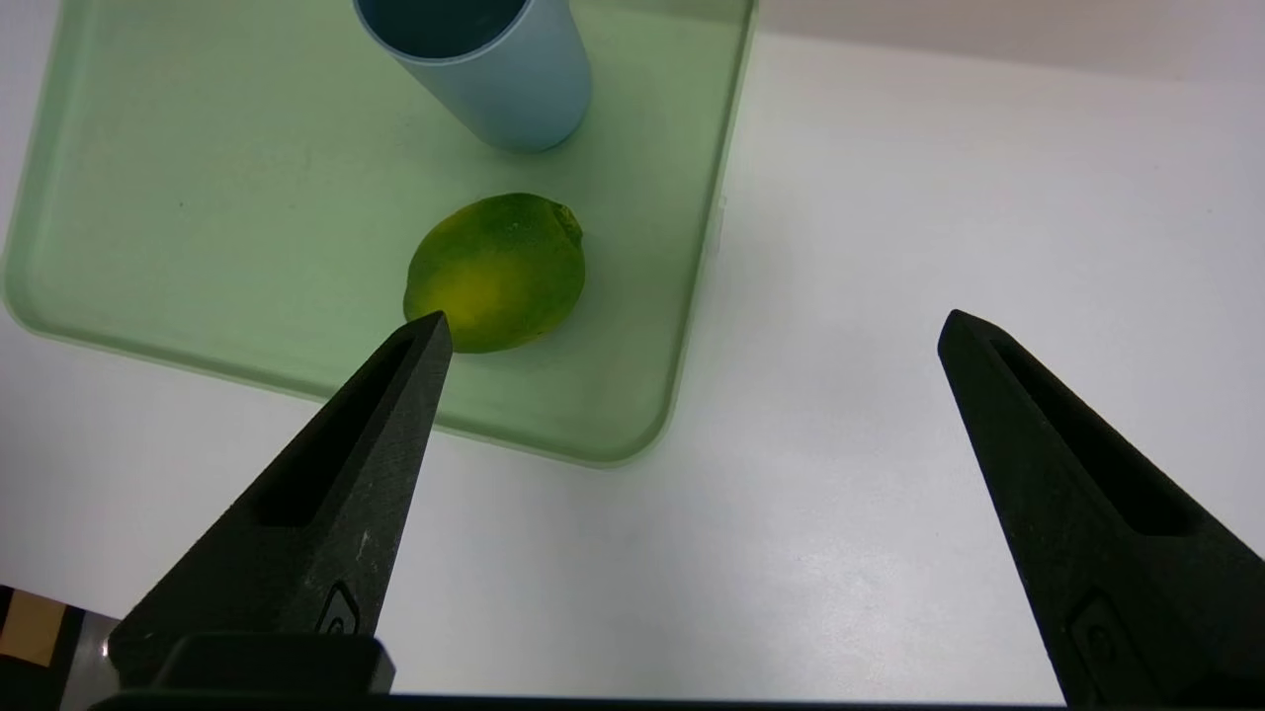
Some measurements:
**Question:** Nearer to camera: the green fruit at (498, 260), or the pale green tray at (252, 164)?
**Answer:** the green fruit

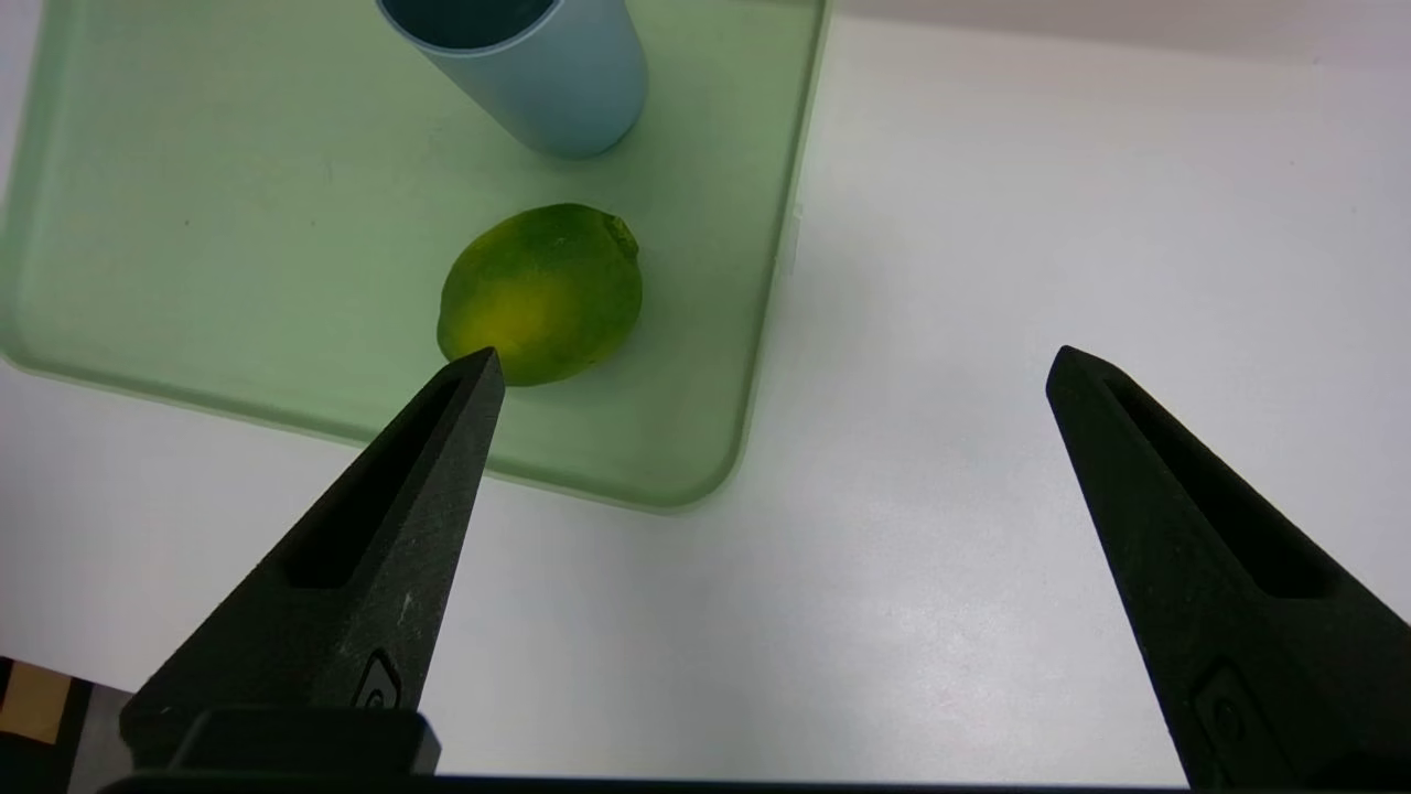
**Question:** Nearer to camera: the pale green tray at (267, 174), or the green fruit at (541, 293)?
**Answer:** the green fruit

